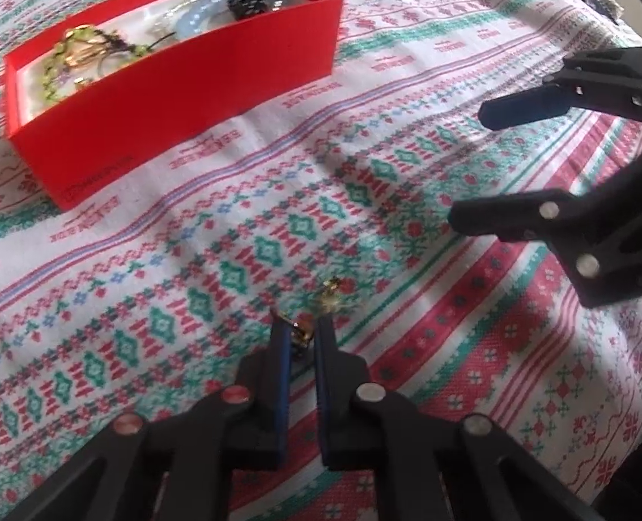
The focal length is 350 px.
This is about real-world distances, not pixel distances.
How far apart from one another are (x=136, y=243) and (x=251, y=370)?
0.282 ft

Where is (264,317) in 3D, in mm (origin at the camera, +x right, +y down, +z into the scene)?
(-21, 22, 131)

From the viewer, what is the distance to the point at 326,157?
0.554ft

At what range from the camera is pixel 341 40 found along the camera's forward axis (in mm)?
211

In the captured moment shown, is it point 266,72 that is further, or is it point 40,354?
point 266,72

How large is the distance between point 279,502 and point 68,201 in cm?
15.9

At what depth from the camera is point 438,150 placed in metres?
0.175

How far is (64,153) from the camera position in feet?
0.377

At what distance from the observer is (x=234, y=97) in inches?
6.42

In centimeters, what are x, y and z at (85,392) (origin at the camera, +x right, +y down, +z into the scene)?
(-9.0, 5.3, 10.6)

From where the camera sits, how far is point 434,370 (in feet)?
0.410

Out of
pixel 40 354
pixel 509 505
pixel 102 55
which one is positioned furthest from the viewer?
pixel 102 55

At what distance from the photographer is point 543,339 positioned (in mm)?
131

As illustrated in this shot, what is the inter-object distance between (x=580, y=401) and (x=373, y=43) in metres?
0.255

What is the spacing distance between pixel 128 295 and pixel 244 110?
11.5 cm

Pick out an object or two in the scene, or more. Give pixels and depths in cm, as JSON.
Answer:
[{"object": "bedspread", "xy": [88, 280], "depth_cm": 12.3}, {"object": "small gold earring", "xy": [301, 333], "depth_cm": 12.6}, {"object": "red box", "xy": [179, 99], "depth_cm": 14.0}]

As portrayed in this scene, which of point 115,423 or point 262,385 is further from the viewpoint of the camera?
point 262,385

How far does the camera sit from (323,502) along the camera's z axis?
97 mm
